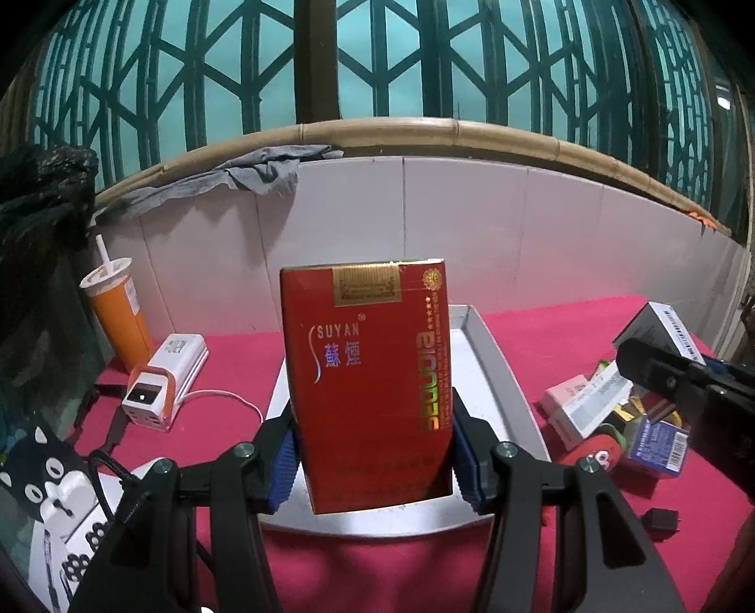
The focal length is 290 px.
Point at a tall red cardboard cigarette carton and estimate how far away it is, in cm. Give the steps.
Location: (371, 382)
Opposite edges: (290, 392), (451, 380)
Size in the image = √((451 - 290)² + (392 - 380)²) = 161 px
True size ≈ 5.0 cm
Depth = focal length × true size / size in the image = 290 × 5.0 / 161 = 9.0 cm
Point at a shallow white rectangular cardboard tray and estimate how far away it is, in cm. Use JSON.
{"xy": [500, 372], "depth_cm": 31.9}
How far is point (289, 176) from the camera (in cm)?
31.1
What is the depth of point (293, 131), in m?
0.32
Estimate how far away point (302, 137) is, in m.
0.33
